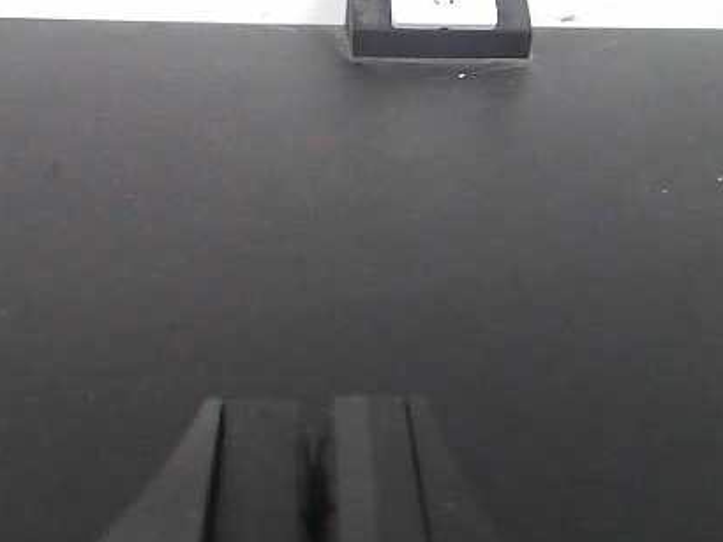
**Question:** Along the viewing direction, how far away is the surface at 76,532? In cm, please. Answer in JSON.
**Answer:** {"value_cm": 29.2}

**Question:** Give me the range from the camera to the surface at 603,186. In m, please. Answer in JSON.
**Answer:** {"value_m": 0.530}

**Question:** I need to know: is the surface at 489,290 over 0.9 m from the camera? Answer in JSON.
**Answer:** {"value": false}

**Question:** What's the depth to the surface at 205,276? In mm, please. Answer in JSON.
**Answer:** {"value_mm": 426}

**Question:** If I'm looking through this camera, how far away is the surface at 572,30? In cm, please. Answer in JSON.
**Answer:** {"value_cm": 78.8}

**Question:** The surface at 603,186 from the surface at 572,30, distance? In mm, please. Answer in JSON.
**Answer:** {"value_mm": 309}

